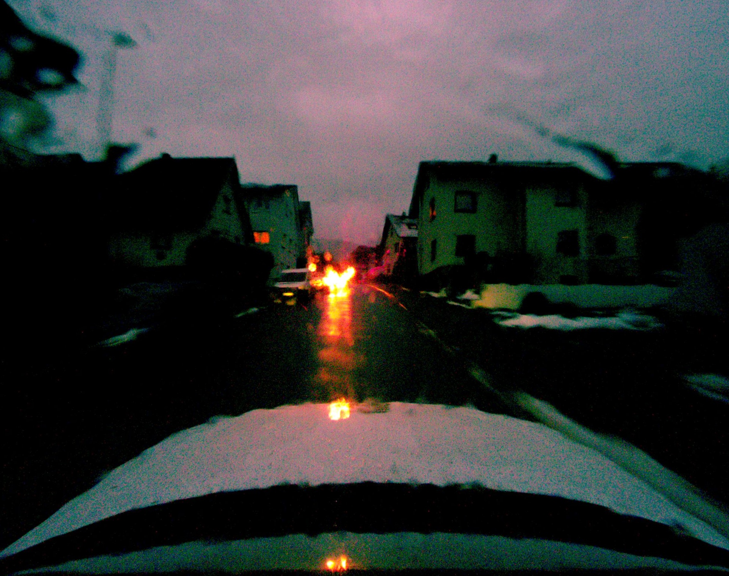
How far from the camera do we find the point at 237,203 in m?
23.0

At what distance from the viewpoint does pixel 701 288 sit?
9.42 m

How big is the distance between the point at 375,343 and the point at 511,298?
7748 millimetres

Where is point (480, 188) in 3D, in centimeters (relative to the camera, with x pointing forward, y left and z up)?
(2196, -731, 619)

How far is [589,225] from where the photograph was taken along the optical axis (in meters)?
20.3

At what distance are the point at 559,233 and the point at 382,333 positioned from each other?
19.5 m

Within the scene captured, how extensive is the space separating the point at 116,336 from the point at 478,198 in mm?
21094

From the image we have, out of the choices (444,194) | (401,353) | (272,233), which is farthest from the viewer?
(272,233)

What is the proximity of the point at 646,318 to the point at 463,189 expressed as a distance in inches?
573

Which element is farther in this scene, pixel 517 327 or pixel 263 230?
pixel 263 230

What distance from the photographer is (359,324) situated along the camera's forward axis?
10.3m

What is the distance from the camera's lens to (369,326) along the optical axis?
10.1m

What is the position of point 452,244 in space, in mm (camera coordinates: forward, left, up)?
(21944, -5487, 2726)

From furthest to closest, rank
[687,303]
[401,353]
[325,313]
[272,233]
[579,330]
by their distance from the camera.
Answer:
[272,233] > [325,313] > [687,303] > [579,330] > [401,353]

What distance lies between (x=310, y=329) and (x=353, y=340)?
217cm

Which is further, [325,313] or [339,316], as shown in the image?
[325,313]

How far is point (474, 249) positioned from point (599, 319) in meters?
13.3

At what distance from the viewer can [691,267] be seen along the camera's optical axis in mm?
9699

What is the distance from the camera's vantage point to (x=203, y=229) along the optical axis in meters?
18.5

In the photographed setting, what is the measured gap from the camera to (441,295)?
63.2 ft

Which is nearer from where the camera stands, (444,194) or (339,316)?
(339,316)

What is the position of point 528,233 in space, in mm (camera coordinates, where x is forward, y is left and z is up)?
(20332, -9435, 3136)

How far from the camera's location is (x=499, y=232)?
21.3 meters
